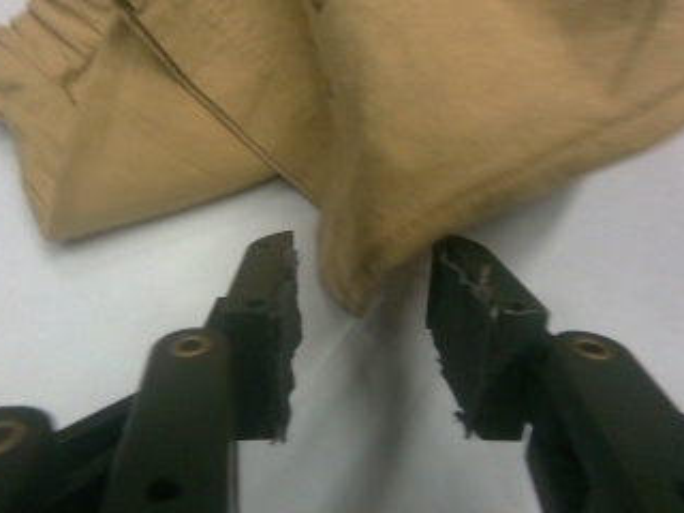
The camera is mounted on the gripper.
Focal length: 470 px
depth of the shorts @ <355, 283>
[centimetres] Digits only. 10.2
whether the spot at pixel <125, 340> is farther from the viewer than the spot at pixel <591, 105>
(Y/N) Y
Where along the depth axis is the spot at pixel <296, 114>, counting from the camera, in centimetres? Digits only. 14.7
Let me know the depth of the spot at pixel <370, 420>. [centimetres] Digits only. 11.5
